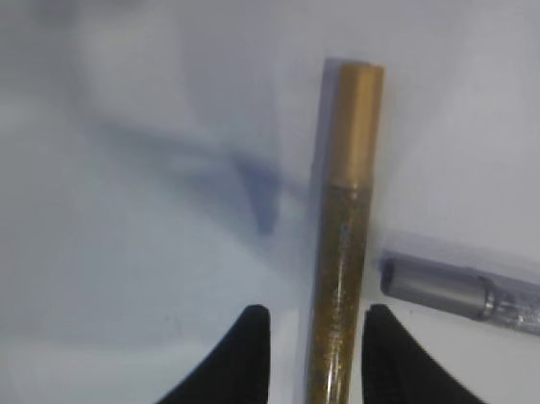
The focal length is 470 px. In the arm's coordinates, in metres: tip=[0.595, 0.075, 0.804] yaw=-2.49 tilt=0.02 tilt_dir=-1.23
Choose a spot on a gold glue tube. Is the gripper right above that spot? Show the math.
Gold glue tube: at (347, 192)
Going straight down, the gripper lands at: (315, 285)
Offset right in the picture ≈ 0.009 m
Offset up in the picture ≈ 0.031 m
Picture right, in the arm's axes = (cos(yaw), sin(yaw)) = (cos(-2.49), sin(-2.49)) = (-0.795, -0.606)
Picture up, in the arm's axes = (-sin(yaw), cos(yaw)) = (0.606, -0.795)
Move = offset right × picture right + offset up × picture up = 0.009 × (-0.795, -0.606) + 0.031 × (0.606, -0.795) = (0.012, -0.030) m
New position = tip + move = (0.595, 0.075) + (0.012, -0.030) = (0.607, 0.045) m
Length of the move = √(0.012² + (-0.030)²) = 0.032 m
Lined up (within 0.02 m)? 0.032 ≥ 0.02, so no
